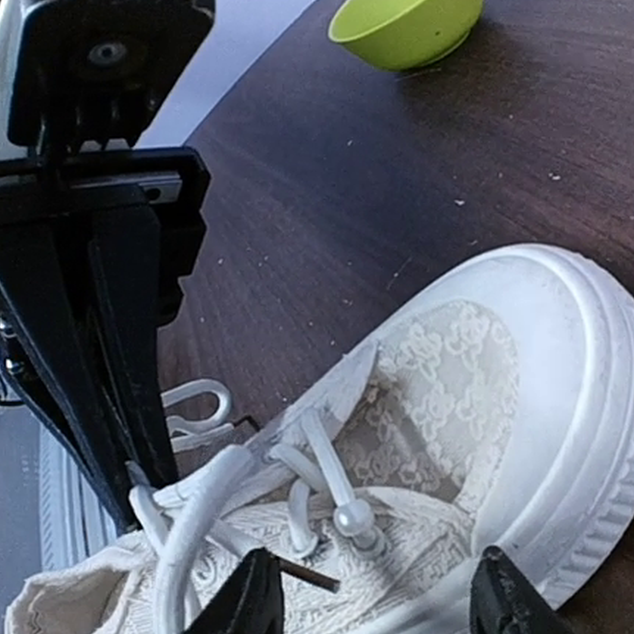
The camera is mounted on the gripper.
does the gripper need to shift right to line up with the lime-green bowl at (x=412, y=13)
Yep
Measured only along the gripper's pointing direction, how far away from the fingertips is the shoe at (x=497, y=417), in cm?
3.0 cm
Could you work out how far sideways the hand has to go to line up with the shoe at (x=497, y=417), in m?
0.029 m right
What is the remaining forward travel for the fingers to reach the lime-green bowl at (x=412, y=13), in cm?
23.5 cm
